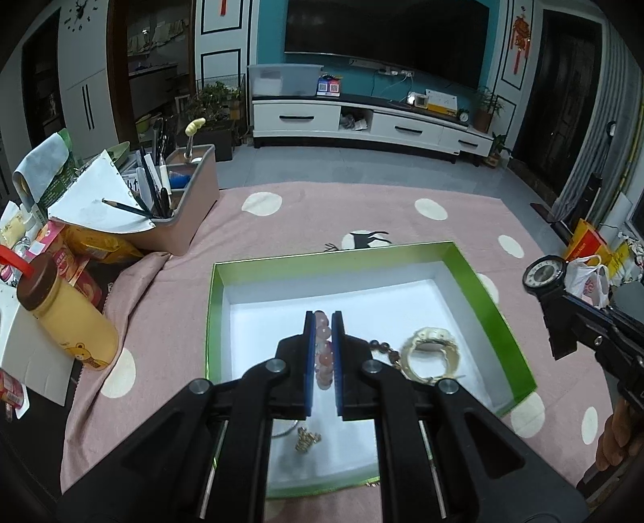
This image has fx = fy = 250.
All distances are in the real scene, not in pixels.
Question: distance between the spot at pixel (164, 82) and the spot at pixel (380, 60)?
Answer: 2.83 m

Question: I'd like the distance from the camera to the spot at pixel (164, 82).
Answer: 2.21 m

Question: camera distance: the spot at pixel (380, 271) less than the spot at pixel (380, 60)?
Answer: yep

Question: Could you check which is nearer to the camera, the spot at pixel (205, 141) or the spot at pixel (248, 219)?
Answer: the spot at pixel (248, 219)

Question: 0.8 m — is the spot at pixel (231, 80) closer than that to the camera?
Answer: nope

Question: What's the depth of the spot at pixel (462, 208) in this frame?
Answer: 0.47 m

